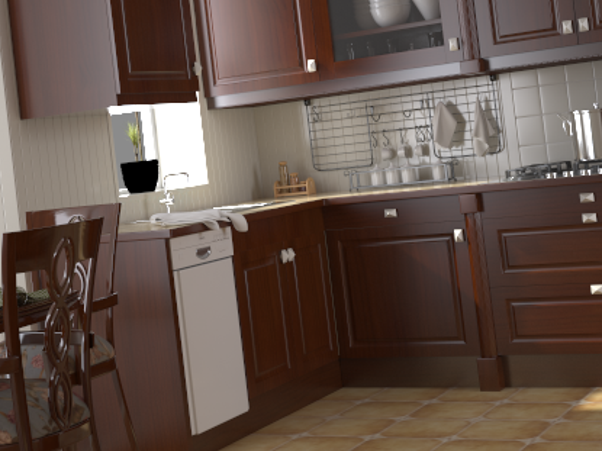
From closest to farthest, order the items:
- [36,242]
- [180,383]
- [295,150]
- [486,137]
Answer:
[36,242] < [180,383] < [486,137] < [295,150]

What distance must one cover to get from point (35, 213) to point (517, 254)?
6.87ft

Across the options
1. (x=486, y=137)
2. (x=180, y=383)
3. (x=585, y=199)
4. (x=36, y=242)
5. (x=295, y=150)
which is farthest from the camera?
(x=295, y=150)

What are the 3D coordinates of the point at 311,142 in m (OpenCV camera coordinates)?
(0.05, -0.39, 6.09)

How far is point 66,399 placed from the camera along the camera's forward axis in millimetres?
2719

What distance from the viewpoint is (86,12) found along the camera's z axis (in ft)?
14.6

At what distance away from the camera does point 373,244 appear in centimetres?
542

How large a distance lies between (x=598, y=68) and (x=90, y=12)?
225 centimetres

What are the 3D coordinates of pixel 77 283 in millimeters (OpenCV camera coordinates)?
(-799, 209, 4563)

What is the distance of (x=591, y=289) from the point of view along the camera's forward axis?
504 cm

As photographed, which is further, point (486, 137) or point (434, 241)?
point (486, 137)

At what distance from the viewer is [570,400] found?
4906 millimetres

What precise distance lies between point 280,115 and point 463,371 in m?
1.59

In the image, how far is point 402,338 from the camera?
5403 mm

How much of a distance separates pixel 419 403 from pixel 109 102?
1.71 metres

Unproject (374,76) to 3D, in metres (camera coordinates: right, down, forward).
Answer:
(0.31, -0.63, 5.47)

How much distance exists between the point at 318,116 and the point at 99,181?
1.41 meters

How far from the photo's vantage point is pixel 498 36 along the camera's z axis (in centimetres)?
521

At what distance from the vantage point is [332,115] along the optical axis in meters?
6.06

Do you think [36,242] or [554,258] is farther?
[554,258]

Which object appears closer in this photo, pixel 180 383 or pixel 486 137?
pixel 180 383

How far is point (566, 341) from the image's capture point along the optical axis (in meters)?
5.11

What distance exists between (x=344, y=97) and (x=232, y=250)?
1.49 metres
